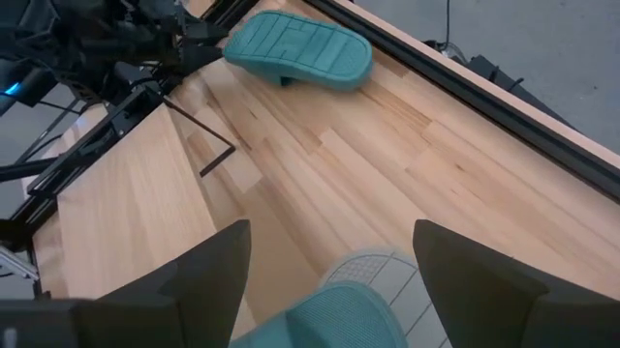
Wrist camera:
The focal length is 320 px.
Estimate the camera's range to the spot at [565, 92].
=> Around 110.1cm
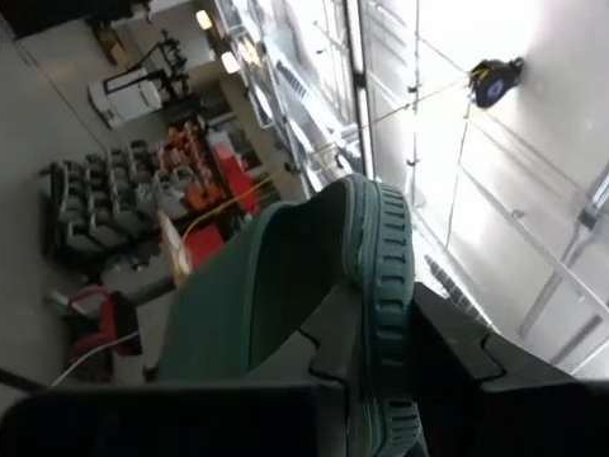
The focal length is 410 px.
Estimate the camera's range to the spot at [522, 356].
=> Around 6.3cm
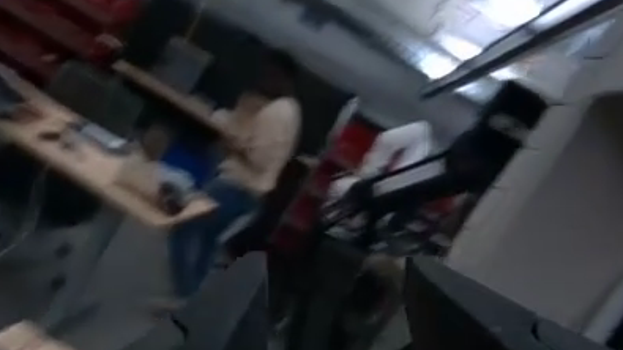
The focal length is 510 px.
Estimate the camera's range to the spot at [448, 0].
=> Around 436.0cm
